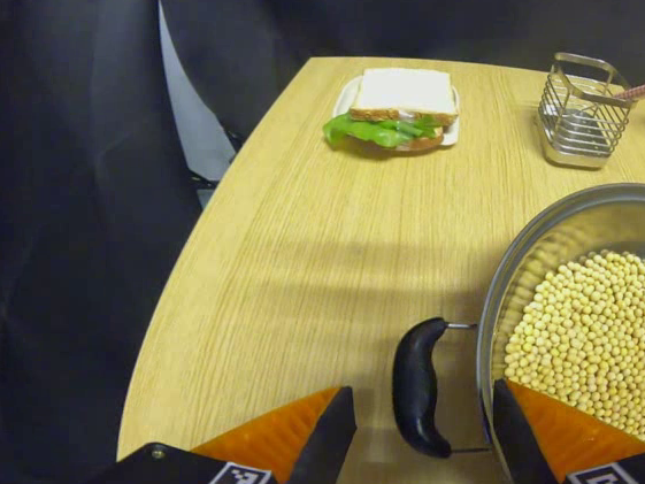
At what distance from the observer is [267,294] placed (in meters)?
0.246

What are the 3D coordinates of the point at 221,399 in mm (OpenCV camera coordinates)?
(-68, 108, 203)

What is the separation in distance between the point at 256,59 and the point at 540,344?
0.602 m

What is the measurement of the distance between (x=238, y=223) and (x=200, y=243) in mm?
36

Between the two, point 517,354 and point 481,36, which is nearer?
point 517,354

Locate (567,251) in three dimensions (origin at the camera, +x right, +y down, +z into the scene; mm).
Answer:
(153, 9, 195)

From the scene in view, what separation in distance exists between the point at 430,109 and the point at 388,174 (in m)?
0.075

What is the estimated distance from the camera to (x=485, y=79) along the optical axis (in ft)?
1.319

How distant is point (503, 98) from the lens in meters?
0.369

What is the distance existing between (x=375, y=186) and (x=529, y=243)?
15.7 centimetres

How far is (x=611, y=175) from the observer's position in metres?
0.273

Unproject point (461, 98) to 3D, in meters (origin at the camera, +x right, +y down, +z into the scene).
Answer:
(0.155, -0.193, 0.377)

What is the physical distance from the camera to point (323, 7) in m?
0.463

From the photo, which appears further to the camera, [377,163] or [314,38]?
[314,38]

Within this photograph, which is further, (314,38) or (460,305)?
(314,38)

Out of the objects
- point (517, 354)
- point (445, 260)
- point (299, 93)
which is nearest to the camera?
point (517, 354)

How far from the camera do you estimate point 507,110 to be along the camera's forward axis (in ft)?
1.149

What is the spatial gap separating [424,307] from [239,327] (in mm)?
122

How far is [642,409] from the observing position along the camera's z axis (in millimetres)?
136

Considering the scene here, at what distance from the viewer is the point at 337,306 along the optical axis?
9.28 inches

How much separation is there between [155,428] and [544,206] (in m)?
0.351

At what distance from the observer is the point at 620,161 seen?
0.282 m

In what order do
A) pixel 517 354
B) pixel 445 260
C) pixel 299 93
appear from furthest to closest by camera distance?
1. pixel 299 93
2. pixel 445 260
3. pixel 517 354
